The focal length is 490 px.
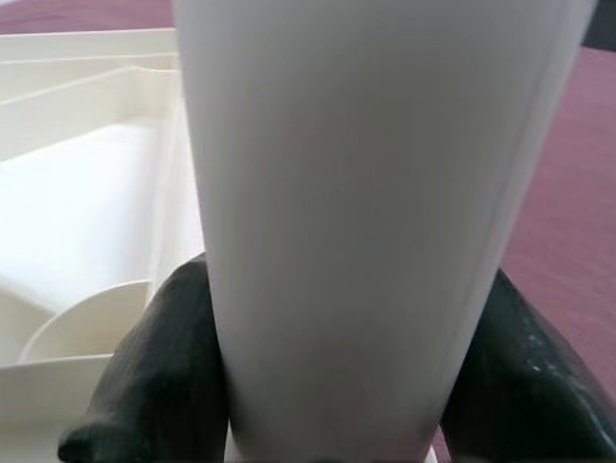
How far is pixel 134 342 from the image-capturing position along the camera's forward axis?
0.209 ft

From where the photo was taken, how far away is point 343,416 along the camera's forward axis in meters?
0.07

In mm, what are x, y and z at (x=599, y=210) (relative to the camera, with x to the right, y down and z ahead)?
(127, -9, 218)

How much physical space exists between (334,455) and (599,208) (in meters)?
0.20

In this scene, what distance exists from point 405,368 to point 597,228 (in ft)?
0.60

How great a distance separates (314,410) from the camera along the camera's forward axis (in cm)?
6.5

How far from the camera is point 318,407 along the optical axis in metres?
0.07

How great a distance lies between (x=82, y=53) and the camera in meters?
0.25

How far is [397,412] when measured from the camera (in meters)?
0.07

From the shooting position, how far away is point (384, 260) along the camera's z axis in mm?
54

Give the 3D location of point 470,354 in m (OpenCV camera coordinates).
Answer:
(0.021, 0.016, 0.066)

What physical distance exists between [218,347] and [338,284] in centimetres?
2.2

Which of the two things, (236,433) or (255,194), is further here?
(236,433)

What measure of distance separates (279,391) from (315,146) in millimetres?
32

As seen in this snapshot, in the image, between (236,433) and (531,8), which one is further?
(236,433)

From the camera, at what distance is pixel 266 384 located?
6.5cm

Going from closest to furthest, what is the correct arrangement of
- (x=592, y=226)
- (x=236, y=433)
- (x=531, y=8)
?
1. (x=531, y=8)
2. (x=236, y=433)
3. (x=592, y=226)

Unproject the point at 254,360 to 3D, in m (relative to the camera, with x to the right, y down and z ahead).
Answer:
(-0.007, 0.017, 0.063)

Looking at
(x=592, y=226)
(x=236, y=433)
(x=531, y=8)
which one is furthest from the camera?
(x=592, y=226)

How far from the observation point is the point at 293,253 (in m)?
0.05

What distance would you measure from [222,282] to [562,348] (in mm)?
44

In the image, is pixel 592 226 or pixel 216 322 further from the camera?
pixel 592 226
